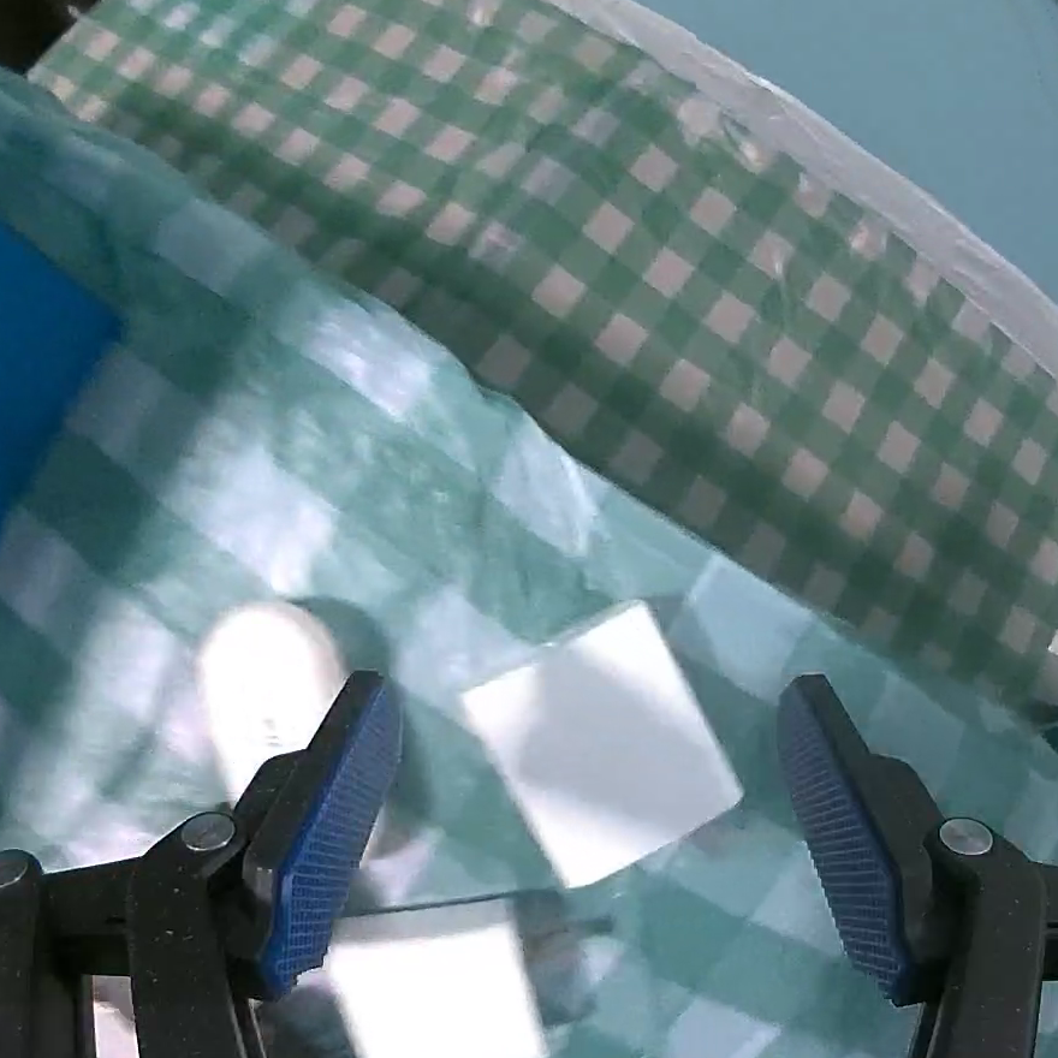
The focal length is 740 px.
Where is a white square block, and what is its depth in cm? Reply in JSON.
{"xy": [604, 739], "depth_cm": 16.9}
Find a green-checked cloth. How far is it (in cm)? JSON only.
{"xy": [622, 231], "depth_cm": 55.2}
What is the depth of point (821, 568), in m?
0.562
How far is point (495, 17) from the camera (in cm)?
55.7
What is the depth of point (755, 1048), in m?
0.188
